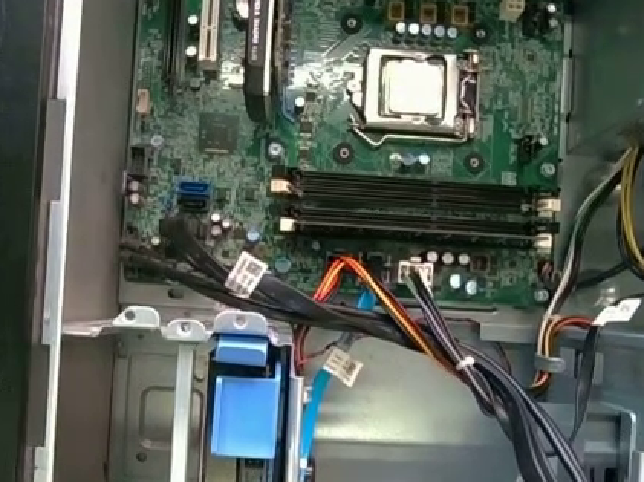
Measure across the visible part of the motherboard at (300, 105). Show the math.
Physical size: about 24.6 cm
Endpoints: (133, 97), (562, 119)
Size in pixels = sqrt((562 - 133)^2 + (119 - 97)^2) = 430 px
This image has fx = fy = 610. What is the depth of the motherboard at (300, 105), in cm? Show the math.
Depth = focal length * physical size / size in pixels = 610 * 24.6 / 430 = 34.9 cm
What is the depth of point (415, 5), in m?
0.347
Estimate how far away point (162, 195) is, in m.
0.337
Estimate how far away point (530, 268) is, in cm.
35.0
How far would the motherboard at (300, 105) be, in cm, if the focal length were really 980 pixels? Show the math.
Depth = focal length * physical size / size in pixels = 980 * 24.6 / 430 = 56.1 cm
